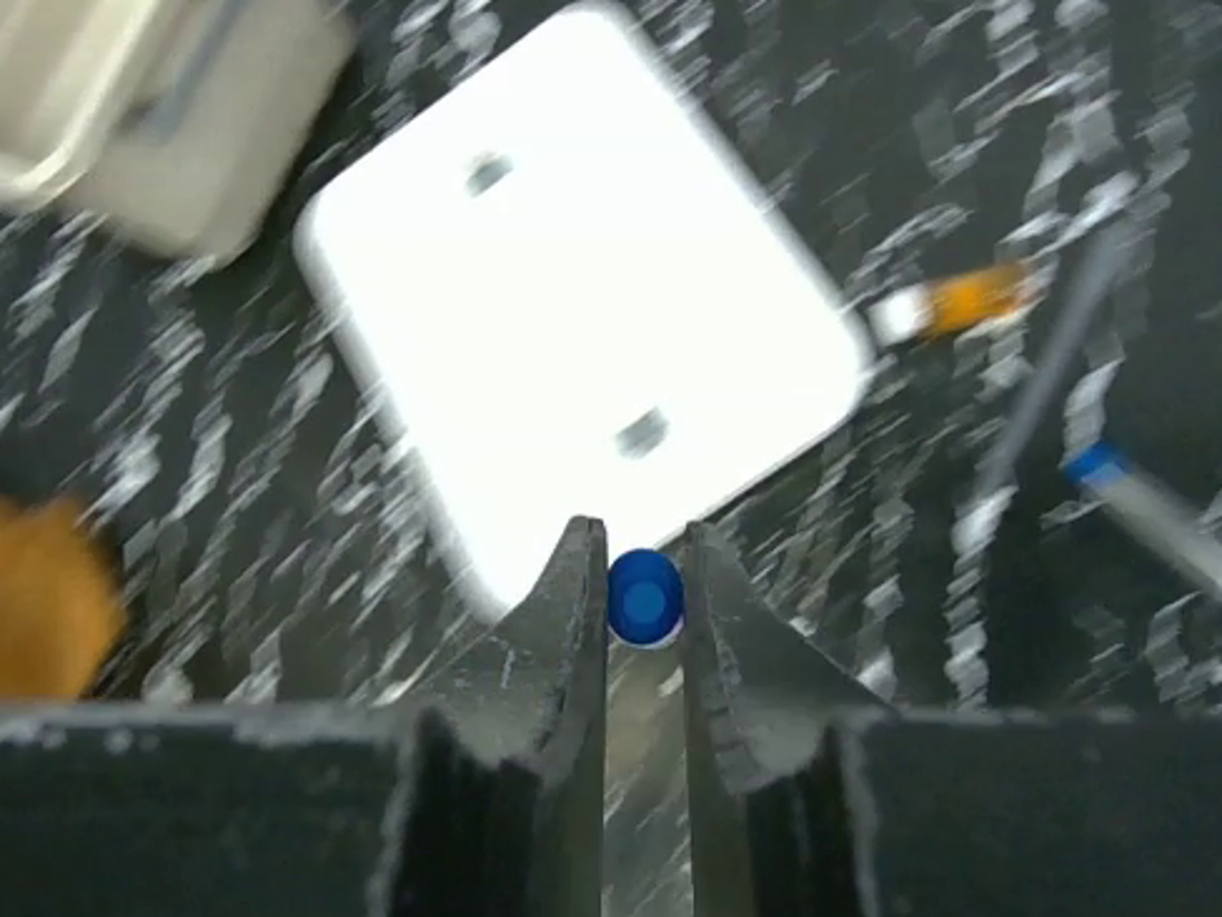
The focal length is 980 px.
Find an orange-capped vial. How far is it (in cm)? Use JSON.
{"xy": [945, 306], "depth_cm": 44.7}
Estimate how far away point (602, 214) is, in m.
0.52
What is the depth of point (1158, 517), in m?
0.41
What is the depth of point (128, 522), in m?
0.57
